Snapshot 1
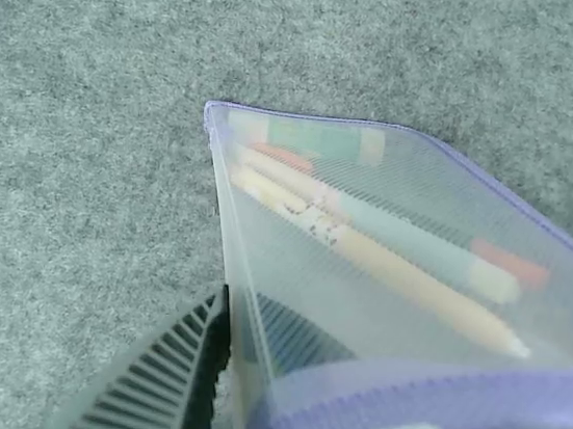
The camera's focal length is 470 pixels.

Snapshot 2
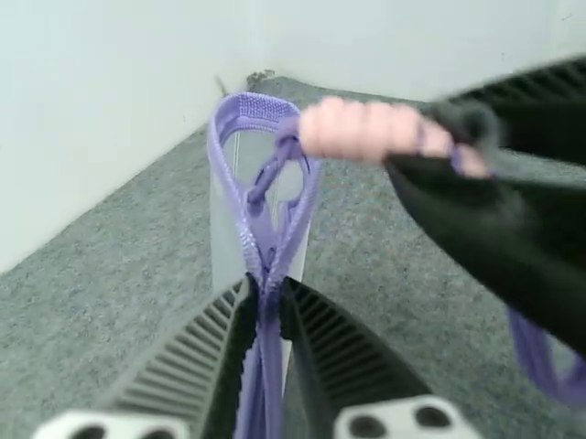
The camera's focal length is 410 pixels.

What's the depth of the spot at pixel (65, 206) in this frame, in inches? 18.9
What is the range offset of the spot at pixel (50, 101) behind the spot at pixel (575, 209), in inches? 14.2
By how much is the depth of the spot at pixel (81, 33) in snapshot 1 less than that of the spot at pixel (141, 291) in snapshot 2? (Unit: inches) 5.5
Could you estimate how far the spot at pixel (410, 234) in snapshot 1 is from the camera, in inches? 8.5
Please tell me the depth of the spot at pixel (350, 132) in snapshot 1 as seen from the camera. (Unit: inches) 10.5
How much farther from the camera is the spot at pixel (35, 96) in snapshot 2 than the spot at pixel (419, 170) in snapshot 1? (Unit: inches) 6.4
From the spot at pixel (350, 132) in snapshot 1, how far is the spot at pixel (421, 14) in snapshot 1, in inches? 3.4
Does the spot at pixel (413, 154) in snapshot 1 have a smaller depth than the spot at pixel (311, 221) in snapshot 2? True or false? true
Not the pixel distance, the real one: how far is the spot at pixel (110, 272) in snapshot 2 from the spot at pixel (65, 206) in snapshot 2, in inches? 4.8
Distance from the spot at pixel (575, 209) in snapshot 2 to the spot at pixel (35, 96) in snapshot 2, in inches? 19.0
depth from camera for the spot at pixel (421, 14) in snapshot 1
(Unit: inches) 11.3
